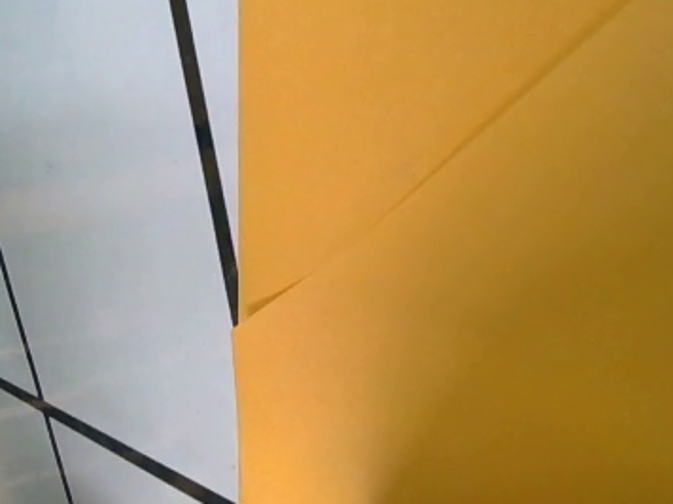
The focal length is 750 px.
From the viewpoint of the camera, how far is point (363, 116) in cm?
7.5

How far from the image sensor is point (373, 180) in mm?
77

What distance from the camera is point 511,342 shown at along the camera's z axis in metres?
0.068

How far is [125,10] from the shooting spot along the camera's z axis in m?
0.105

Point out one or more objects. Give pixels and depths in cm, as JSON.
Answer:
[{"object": "creased paper", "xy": [613, 229], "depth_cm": 5.8}]

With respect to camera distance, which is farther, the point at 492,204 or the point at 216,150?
the point at 216,150

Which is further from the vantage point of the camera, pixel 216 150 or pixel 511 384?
pixel 216 150

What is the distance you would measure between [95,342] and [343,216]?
8.4cm

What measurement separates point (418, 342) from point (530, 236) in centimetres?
1.9

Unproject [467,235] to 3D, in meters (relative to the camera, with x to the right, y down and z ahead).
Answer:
(0.012, -0.002, 0.069)

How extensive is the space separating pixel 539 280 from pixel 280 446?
53mm

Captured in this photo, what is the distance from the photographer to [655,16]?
0.170 feet

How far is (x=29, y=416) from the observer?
0.646 ft

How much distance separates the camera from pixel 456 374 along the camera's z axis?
7.4cm

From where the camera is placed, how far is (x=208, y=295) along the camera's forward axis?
0.108 meters

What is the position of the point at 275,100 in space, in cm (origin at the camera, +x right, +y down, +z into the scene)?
(-0.7, -1.7, 8.5)

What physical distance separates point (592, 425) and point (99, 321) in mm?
103

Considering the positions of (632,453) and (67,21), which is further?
(67,21)
